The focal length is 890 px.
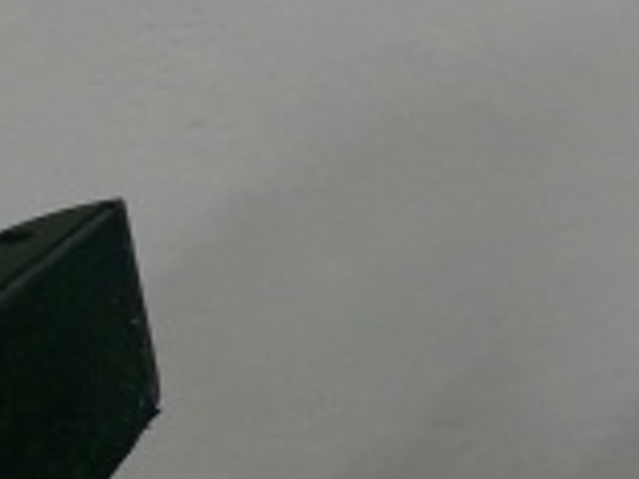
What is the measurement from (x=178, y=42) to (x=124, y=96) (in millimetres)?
15

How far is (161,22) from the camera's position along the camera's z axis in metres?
0.193

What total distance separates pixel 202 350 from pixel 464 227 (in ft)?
0.161

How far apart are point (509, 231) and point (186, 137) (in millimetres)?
65

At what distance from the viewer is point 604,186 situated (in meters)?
0.150

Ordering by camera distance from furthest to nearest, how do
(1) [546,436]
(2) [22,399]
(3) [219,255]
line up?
(3) [219,255]
(1) [546,436]
(2) [22,399]

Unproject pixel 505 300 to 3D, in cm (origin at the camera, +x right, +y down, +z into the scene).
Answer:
(3.1, 1.0, 14.7)

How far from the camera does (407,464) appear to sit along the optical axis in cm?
14.0

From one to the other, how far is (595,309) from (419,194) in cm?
3.8

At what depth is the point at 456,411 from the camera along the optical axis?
142 mm

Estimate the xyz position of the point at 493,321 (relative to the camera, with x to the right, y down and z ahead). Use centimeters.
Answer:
(2.9, 1.4, 14.6)

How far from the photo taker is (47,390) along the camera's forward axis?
0.082 metres

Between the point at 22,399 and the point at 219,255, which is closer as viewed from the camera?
the point at 22,399

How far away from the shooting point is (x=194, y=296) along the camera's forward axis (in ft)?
0.535

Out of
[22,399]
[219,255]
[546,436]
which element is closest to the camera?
[22,399]

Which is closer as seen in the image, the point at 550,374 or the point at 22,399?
the point at 22,399

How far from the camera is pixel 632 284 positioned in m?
0.142

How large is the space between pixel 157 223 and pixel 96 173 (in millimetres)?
18

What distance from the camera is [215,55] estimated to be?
18.6cm

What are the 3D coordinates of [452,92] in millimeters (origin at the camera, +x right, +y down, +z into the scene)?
(25, -28, 167)

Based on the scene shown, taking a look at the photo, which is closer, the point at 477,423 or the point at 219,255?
the point at 477,423

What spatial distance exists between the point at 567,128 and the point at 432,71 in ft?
0.095

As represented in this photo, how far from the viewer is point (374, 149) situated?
16.6 cm
